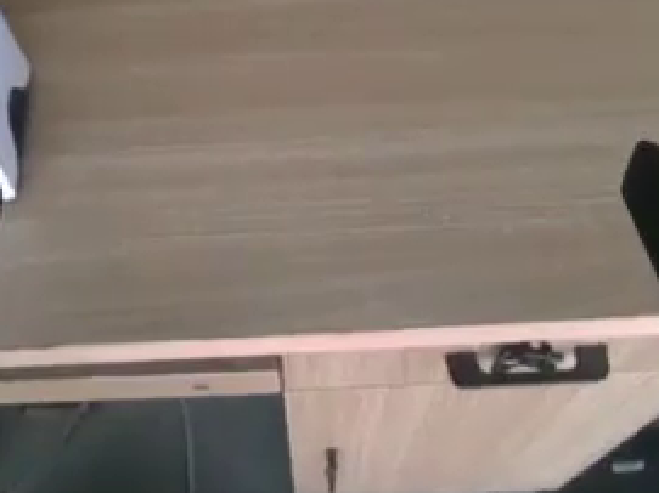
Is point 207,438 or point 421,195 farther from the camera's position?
point 207,438

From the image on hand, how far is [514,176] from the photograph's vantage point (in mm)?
508

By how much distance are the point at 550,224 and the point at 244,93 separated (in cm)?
21.3

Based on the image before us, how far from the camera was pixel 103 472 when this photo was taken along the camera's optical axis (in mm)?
1102

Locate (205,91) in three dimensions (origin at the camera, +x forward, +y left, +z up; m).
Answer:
(0.526, 0.084, 0.106)

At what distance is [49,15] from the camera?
1.809ft

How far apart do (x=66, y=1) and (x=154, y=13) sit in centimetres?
6.8

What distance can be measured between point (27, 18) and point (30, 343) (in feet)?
0.826

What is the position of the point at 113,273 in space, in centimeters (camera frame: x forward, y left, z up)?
(46.3, 12.9, -1.6)

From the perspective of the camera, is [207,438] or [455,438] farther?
[207,438]

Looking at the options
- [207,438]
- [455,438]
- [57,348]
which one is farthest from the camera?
[207,438]

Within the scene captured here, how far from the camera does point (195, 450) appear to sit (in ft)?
3.667

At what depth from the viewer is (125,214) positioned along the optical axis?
481 mm

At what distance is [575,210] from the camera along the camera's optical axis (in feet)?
1.634

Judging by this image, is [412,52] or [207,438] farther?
[207,438]

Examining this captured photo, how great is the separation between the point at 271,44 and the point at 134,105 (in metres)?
0.105

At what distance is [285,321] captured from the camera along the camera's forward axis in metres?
0.457

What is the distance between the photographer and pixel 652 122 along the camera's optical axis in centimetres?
53.2

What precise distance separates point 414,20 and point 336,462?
1.560ft

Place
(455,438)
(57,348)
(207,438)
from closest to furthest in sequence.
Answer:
(57,348) → (455,438) → (207,438)

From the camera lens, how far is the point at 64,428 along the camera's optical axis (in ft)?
3.685

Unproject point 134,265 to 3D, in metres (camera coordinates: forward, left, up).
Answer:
(0.466, 0.117, -0.011)

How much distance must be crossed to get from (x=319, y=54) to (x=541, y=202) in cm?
17.8
